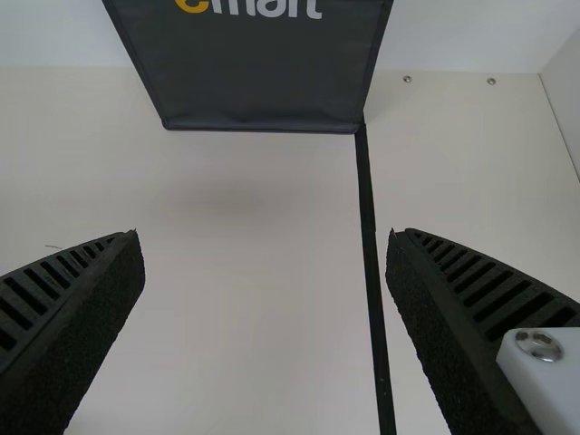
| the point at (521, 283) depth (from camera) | 8 cm |
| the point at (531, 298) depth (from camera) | 7 cm |
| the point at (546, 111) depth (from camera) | 58 cm |
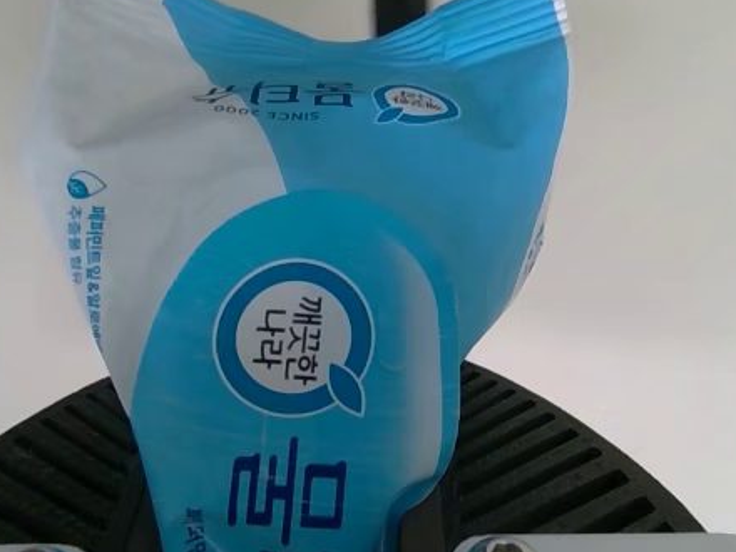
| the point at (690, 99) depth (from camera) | 23 cm |
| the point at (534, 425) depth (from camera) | 9 cm |
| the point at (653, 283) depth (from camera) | 22 cm |
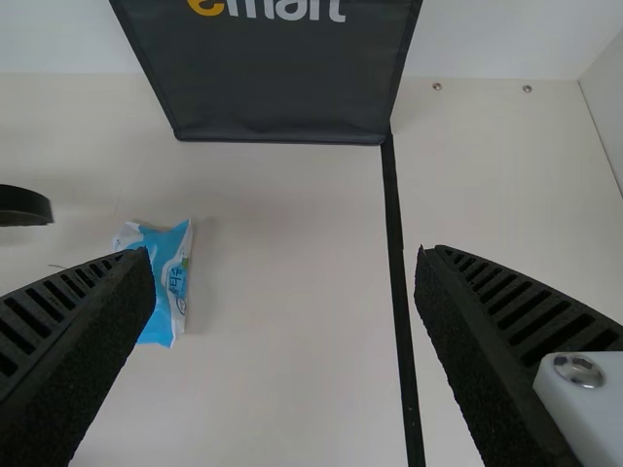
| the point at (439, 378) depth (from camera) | 41 cm |
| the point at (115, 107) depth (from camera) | 56 cm |
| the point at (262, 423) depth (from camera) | 39 cm |
